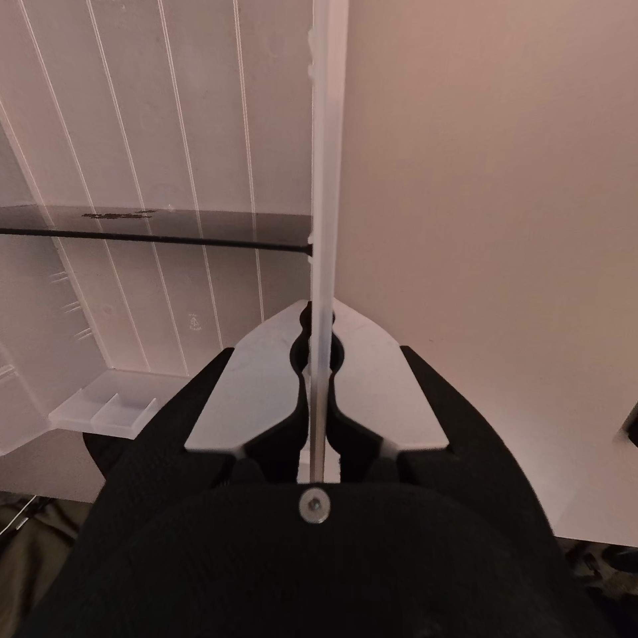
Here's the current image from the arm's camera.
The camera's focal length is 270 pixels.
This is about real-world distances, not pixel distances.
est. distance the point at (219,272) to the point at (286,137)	9 cm
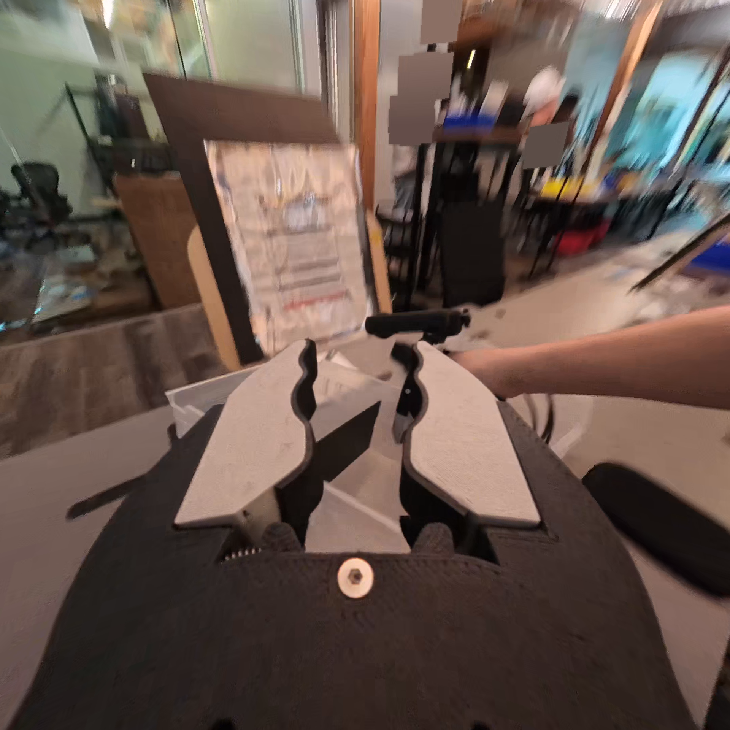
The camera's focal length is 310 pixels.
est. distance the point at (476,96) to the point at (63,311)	330 cm
